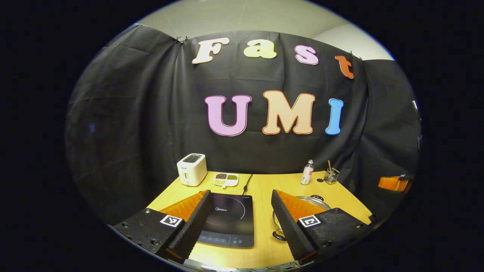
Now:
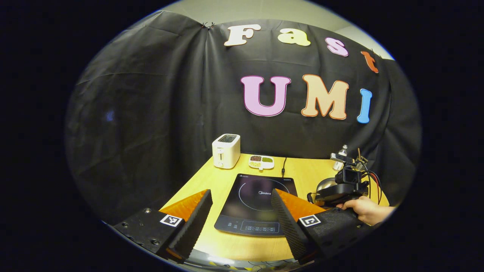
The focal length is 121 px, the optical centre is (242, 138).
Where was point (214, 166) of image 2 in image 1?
[182, 184]
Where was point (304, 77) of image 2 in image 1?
[265, 94]
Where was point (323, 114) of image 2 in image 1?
[286, 130]
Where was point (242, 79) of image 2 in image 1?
[206, 99]
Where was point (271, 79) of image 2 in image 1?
[233, 98]
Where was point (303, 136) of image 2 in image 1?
[266, 153]
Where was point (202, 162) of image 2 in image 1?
[172, 179]
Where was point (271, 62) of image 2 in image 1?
[234, 80]
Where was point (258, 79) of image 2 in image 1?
[220, 99]
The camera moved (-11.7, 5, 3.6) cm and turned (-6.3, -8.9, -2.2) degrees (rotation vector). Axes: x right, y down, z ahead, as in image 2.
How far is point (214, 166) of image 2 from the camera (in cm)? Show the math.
Same point in image 1: (182, 184)
Lens distortion: too large to triangulate
Estimated depth ≈ 65.9 cm
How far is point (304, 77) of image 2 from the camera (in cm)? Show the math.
Same point in image 1: (265, 94)
Lens distortion: too large to triangulate
Estimated depth ≈ 57.9 cm
